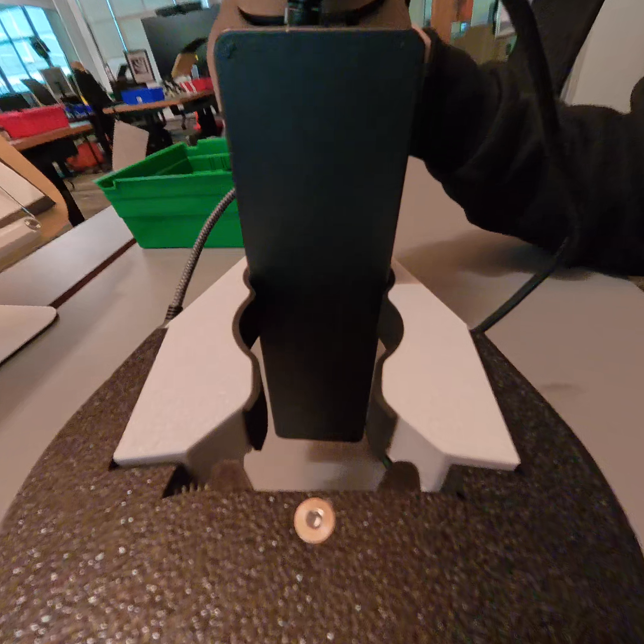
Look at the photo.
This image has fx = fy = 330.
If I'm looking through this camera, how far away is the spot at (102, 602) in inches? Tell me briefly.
Somewhere near 1.8 inches.
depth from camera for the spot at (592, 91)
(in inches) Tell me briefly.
117.3 inches or so.
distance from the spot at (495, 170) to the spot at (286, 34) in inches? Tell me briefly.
Best guess: 9.1 inches.
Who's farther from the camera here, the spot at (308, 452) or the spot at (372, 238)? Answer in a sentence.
The spot at (308, 452) is the more distant one.
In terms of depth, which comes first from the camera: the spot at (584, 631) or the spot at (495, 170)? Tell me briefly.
The spot at (584, 631), I think.
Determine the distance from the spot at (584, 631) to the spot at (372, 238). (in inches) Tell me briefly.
3.3 inches
